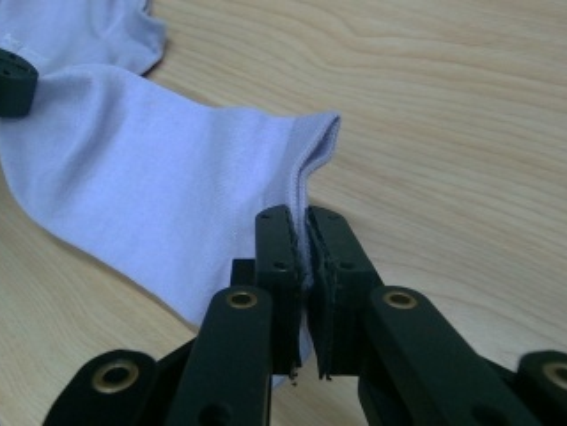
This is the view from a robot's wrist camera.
Estimate the camera's range to the point at x=215, y=189. (in cm) Round it. Don't use digits.
Answer: Sixteen centimetres.
Estimate the camera's range to the fabric at x=155, y=187. (in cm) Round it. Don't use digits.
Answer: Seventeen centimetres.
Estimate the camera's range to the point at x=6, y=304. (in cm) Round it. Don't use digits.
Answer: Eighteen centimetres.
Estimate the camera's range to the point at x=93, y=52. (in cm) Round it. Don't use digits.
Answer: Twenty-four centimetres.
Estimate the camera's range to the point at x=75, y=189. (in cm) Round it. Don't use digits.
Answer: Seventeen centimetres.
Estimate the camera's range to the point at x=220, y=158. (in cm) Round it. Don't use digits.
Answer: Sixteen centimetres.
